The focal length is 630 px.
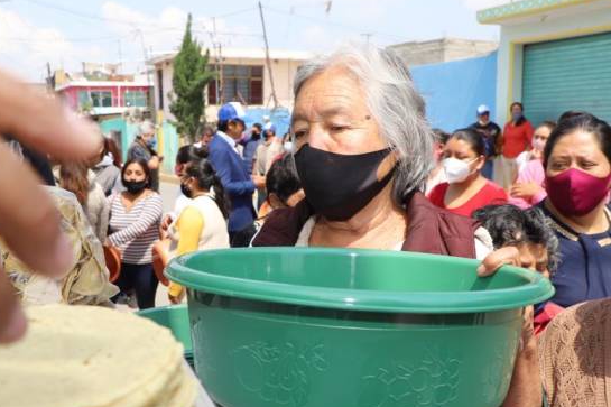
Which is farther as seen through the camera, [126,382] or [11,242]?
[126,382]

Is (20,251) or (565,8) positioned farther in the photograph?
(565,8)

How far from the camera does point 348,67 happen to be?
1859 mm

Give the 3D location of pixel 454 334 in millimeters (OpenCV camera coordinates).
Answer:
(228, 204, 986)

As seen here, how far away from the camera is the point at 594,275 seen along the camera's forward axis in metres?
3.06

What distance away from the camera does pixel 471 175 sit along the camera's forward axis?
468cm

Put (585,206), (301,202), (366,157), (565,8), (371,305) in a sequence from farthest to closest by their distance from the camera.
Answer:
1. (565,8)
2. (585,206)
3. (301,202)
4. (366,157)
5. (371,305)

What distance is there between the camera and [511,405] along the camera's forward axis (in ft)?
5.43

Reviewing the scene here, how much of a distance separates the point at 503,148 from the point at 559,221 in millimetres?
10413

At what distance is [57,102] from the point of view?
1.41 ft

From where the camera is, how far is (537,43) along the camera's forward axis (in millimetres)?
14243

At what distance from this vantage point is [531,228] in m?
3.05

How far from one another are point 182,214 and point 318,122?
2.87 m

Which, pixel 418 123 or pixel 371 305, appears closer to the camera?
pixel 371 305

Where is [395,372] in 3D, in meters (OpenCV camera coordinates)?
(0.14, 0.26, 0.98)

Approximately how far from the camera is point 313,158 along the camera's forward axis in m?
1.81

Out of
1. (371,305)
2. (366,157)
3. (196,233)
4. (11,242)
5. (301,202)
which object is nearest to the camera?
(11,242)

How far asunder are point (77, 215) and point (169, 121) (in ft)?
107

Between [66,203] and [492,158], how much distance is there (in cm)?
1200

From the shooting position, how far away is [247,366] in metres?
1.04

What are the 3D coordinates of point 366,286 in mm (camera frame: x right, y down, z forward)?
(148, 207, 1571)

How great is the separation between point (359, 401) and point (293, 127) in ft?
3.73

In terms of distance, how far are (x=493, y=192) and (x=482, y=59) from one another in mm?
11997
